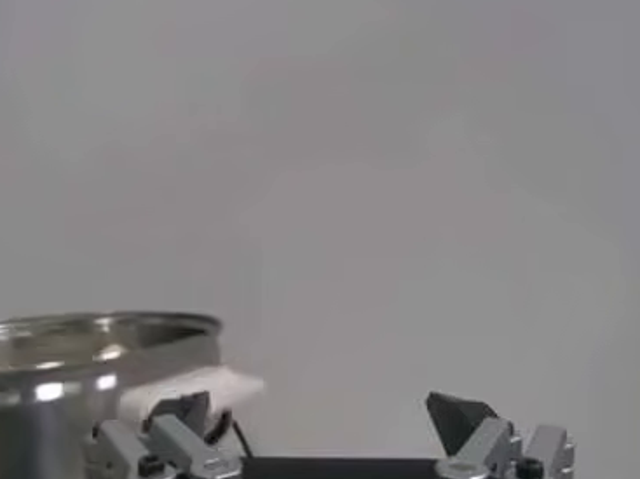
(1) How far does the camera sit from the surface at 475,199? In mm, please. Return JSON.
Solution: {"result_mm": 577}
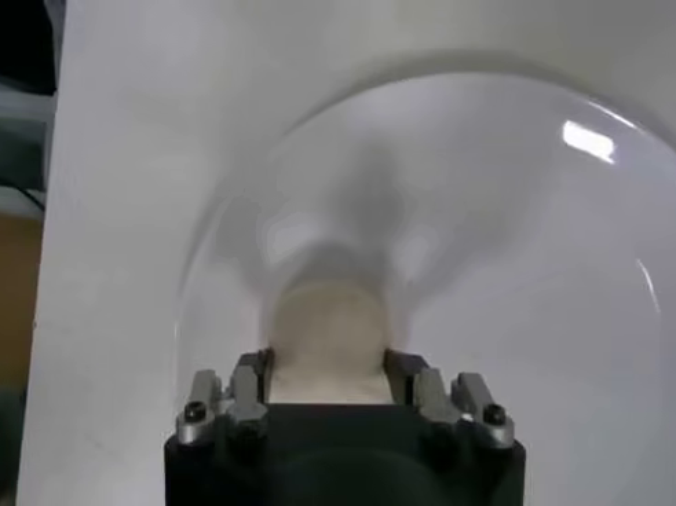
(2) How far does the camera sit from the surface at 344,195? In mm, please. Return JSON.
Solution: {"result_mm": 249}
